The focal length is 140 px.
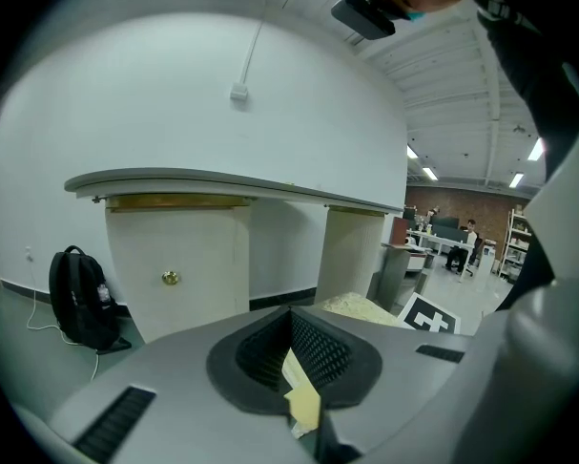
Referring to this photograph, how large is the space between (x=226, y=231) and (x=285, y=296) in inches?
33.42

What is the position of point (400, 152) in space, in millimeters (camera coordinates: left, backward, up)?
(-1245, -1276, 914)

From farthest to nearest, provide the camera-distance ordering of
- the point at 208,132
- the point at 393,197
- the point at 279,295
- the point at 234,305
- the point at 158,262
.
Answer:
the point at 393,197 > the point at 279,295 > the point at 208,132 > the point at 234,305 > the point at 158,262

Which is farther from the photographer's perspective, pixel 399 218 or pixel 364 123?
pixel 399 218

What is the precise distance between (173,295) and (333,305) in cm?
40.9

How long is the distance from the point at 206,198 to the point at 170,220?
0.235 ft

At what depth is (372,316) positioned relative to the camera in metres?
0.345

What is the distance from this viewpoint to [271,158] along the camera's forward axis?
0.744 metres

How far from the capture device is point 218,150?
624 millimetres

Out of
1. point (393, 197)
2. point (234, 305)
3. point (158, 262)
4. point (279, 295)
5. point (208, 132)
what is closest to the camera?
point (158, 262)

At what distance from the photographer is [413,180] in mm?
4381

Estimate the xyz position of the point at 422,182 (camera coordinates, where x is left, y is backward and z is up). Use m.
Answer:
(-4.983, -4.143, 1.900)

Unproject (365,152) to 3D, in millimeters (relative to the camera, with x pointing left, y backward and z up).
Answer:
(-632, -1035, 670)

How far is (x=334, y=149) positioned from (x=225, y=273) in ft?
3.306

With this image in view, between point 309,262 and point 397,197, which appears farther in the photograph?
point 397,197

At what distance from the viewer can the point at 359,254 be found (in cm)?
57.6

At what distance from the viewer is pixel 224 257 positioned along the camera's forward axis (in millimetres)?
285

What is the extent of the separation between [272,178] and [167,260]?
677 millimetres

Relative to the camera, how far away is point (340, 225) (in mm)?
603

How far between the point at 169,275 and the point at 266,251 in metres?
0.669

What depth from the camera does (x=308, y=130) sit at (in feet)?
2.613

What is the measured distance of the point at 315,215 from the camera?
95.3cm

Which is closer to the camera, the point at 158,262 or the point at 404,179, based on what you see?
the point at 158,262
